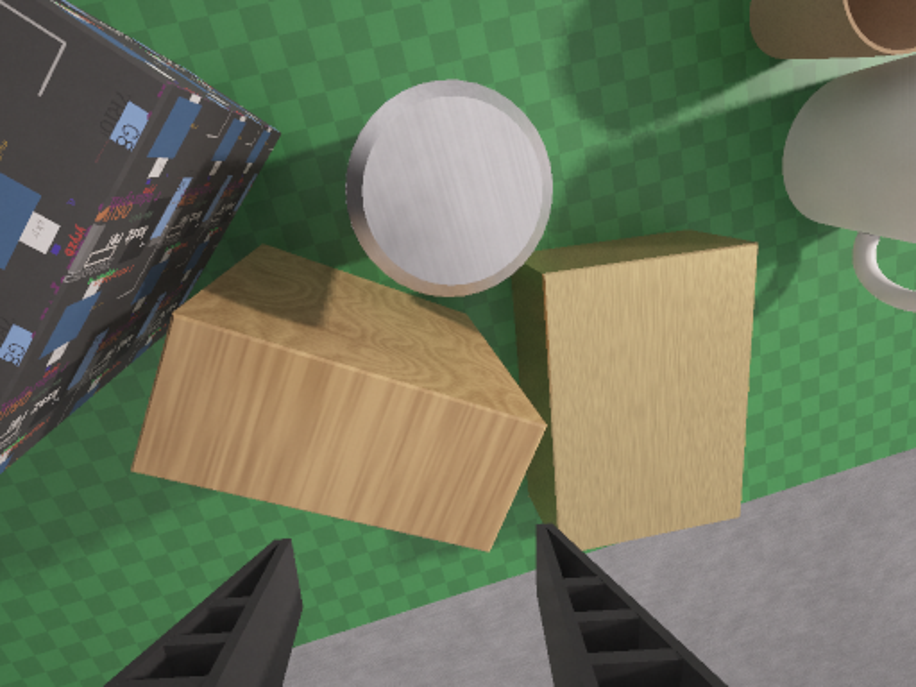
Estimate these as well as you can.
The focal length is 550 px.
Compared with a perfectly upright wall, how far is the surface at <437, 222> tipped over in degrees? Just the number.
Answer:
90
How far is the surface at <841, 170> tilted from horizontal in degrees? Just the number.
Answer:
86
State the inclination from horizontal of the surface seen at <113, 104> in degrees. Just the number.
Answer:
0
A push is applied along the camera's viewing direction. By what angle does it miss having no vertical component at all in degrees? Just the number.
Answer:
70
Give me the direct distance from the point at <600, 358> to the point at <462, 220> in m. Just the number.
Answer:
0.13
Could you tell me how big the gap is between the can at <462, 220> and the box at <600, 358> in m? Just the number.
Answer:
0.03
